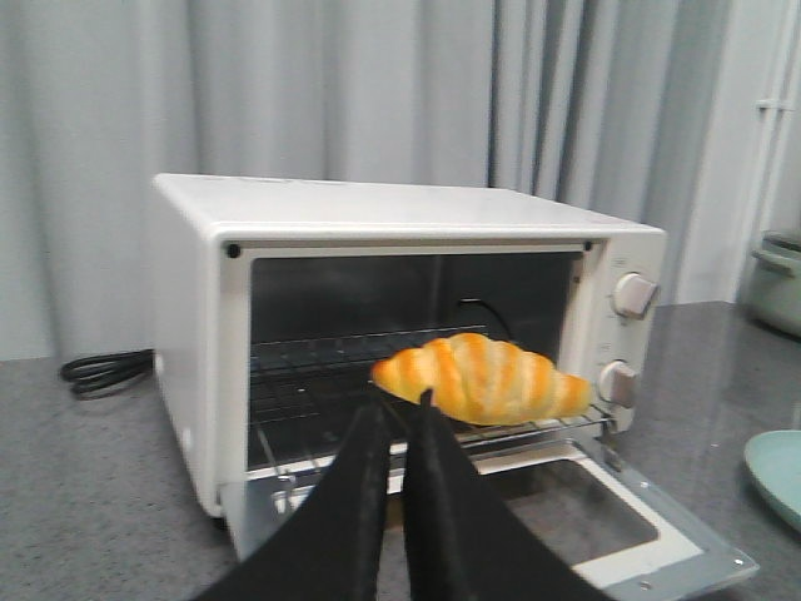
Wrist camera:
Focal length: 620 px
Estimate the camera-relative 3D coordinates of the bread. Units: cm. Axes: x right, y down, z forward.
(5.7, 6.9, 39.9)
